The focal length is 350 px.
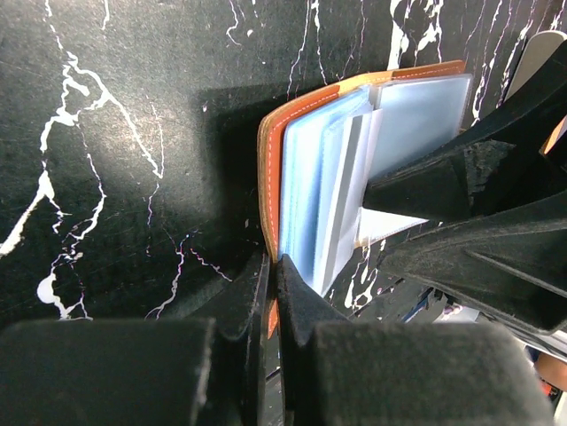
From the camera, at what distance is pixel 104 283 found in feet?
0.373

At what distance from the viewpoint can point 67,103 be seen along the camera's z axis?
88mm

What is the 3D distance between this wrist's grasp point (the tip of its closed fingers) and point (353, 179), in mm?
53

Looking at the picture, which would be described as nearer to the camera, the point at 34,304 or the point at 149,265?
the point at 34,304

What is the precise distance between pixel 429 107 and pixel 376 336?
174 millimetres

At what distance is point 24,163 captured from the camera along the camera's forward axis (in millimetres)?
86

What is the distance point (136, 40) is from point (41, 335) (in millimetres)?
85

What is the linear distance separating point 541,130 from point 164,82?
0.551 ft

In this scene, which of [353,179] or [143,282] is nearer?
[143,282]

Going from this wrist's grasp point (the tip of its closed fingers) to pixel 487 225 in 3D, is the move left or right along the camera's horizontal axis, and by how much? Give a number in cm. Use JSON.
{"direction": "right", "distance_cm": 8.5}

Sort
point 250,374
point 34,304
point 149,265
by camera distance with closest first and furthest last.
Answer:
point 250,374
point 34,304
point 149,265

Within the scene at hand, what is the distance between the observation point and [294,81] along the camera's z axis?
13.6cm

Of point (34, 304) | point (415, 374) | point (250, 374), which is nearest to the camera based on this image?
point (415, 374)

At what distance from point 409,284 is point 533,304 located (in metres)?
0.183

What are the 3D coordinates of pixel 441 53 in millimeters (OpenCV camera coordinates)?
(98, -97, 206)

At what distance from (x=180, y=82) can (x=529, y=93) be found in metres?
0.162

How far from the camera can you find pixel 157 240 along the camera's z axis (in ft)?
0.398

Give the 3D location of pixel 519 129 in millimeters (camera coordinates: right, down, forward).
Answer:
(114, -40, 161)

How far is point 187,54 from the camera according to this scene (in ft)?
0.339

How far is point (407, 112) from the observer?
17.2 cm

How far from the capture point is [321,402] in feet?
0.105

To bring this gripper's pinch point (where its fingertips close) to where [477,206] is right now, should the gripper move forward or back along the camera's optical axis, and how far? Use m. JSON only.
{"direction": "forward", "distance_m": 0.040}

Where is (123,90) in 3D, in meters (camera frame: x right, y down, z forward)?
(-0.042, -0.035, 0.095)

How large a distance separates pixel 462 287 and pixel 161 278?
0.130 meters

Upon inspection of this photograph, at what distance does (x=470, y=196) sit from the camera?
185mm

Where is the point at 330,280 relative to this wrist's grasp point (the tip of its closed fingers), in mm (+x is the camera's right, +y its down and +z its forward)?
(29, 15, 29)

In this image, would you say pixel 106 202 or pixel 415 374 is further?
pixel 106 202
